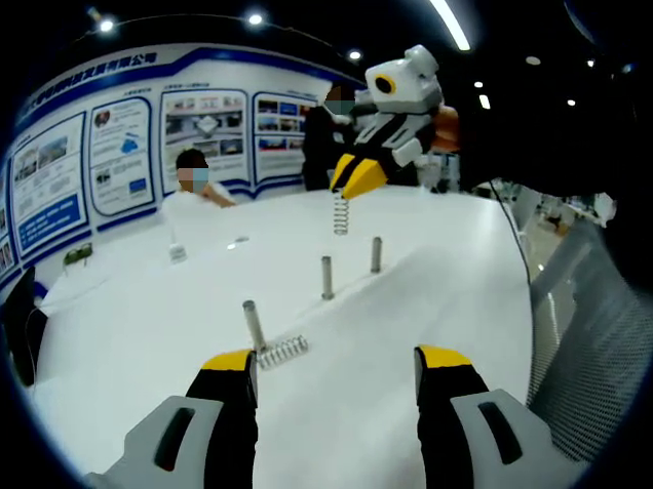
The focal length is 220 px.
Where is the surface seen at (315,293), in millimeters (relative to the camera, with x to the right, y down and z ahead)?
(-15, 68, 294)

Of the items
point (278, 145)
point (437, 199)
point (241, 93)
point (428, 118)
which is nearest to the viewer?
point (428, 118)

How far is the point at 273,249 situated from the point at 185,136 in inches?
76.58

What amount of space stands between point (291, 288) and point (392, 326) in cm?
15.4

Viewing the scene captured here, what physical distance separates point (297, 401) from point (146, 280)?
1.258 ft

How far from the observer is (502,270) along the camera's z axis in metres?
0.321

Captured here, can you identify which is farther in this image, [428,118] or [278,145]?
[278,145]

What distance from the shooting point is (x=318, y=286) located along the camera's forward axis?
31.1cm

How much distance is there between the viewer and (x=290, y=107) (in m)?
2.230

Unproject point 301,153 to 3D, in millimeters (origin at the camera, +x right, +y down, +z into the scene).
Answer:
(-318, -1146, 2552)

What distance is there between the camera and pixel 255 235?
0.550 metres

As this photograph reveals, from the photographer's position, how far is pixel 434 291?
283 mm

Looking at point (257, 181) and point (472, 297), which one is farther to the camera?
point (257, 181)

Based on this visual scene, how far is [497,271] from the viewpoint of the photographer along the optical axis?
319 mm

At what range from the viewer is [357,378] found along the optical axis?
16.3 cm

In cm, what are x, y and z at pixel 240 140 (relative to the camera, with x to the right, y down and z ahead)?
(-90.3, -109.2, 198.1)

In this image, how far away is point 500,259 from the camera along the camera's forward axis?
14.20 inches

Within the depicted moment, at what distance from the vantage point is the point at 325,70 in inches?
92.57

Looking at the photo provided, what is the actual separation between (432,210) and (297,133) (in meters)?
2.178

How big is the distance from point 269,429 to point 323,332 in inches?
4.81

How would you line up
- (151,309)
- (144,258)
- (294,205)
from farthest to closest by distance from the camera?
1. (294,205)
2. (144,258)
3. (151,309)

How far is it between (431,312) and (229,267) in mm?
343
